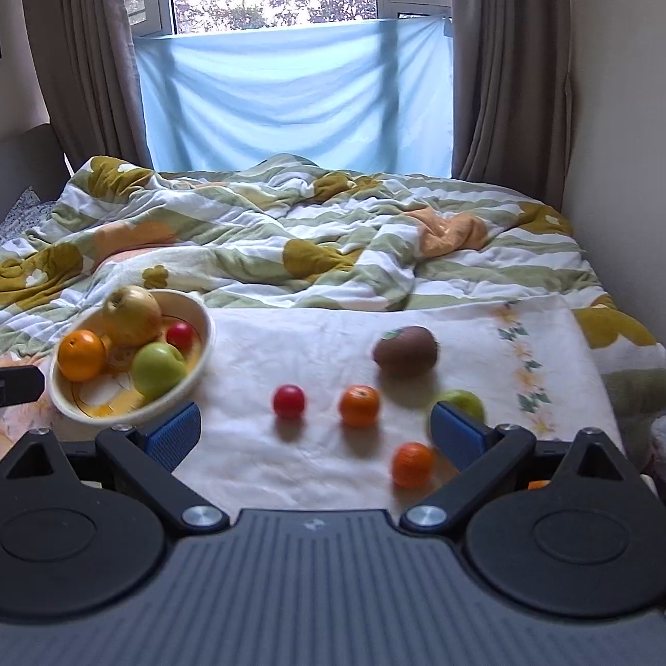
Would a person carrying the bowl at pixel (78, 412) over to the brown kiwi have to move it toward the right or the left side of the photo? right
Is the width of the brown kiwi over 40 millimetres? Yes.
